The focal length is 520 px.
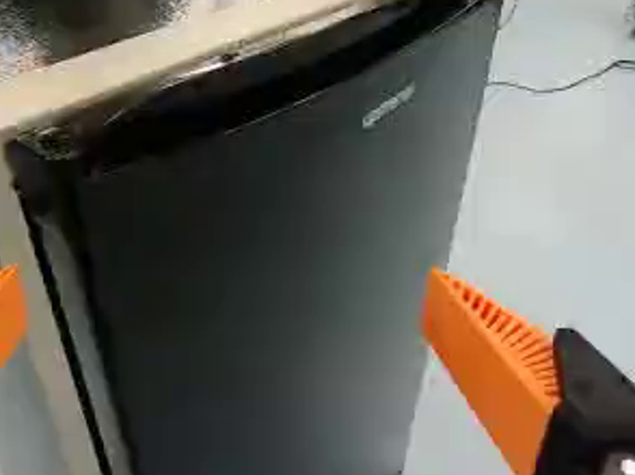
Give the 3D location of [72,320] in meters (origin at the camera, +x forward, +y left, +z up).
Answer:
(0.213, 0.104, -0.036)

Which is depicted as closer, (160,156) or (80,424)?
(160,156)

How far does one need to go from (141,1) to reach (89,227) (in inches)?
8.30

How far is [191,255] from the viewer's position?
0.748 ft

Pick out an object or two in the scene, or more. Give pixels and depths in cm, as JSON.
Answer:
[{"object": "fridge", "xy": [59, 24], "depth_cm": 26.8}, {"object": "black lip", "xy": [271, 68], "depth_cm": 24.6}]

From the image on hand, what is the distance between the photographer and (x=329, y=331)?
0.403m

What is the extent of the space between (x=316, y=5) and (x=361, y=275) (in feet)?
0.673

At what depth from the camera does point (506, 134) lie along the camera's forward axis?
200.1 cm

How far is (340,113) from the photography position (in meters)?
0.289

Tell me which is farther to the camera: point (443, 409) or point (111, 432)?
point (443, 409)

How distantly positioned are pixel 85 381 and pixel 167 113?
0.134m

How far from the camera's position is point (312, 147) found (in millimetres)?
278

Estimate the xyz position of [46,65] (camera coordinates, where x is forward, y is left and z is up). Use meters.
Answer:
(0.213, 0.124, 0.078)

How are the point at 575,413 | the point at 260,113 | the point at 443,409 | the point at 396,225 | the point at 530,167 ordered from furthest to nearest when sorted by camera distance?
the point at 530,167, the point at 443,409, the point at 396,225, the point at 260,113, the point at 575,413

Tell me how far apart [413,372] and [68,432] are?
19.37 inches

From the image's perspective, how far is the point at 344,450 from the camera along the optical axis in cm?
56.0

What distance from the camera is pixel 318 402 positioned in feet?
1.446

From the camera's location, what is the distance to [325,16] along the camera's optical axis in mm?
297
